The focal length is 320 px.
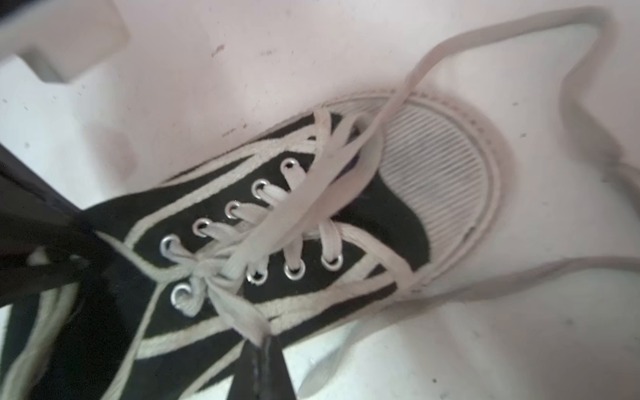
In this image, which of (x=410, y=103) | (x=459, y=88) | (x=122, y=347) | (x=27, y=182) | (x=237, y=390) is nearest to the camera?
(x=237, y=390)

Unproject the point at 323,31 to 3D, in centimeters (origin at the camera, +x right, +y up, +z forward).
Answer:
(0.1, 9.7, 19.4)

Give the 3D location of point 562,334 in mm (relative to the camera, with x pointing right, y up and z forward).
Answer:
(101, -53, 164)

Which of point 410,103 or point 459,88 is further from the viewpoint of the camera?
point 459,88

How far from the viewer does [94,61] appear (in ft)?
0.282

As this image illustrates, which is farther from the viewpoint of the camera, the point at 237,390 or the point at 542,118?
the point at 542,118

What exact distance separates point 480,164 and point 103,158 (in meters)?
0.223

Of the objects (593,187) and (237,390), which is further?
(593,187)

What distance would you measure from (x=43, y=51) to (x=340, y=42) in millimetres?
155

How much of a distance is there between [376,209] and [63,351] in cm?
14.8

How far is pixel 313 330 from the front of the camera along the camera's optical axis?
0.433 ft

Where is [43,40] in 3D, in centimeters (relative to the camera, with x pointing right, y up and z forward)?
(-7.4, 4.0, 7.2)

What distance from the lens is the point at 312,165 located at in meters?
0.140

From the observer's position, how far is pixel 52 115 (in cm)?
20.9

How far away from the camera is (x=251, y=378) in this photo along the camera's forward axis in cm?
7.7

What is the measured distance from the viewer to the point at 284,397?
0.073 metres

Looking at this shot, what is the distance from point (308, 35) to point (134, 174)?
0.458ft

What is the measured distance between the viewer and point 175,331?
0.391 feet

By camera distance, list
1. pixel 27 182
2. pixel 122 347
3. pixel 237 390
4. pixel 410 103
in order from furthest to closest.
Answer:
pixel 410 103 → pixel 122 347 → pixel 27 182 → pixel 237 390

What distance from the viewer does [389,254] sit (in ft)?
0.461

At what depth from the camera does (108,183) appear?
19.6 centimetres

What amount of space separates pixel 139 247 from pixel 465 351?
152 millimetres

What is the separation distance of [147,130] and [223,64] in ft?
0.216
